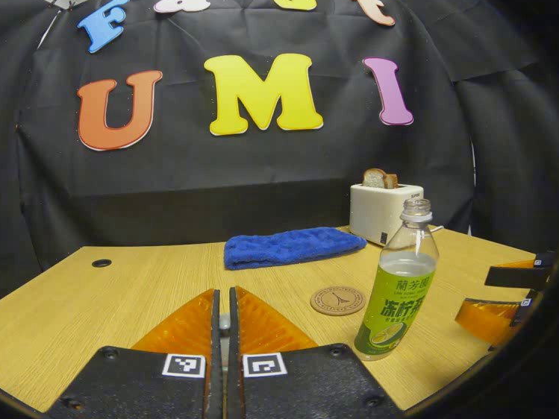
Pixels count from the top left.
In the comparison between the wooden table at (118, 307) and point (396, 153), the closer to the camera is the wooden table at (118, 307).
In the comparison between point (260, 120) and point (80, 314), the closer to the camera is point (80, 314).
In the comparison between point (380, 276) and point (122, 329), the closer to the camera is point (380, 276).
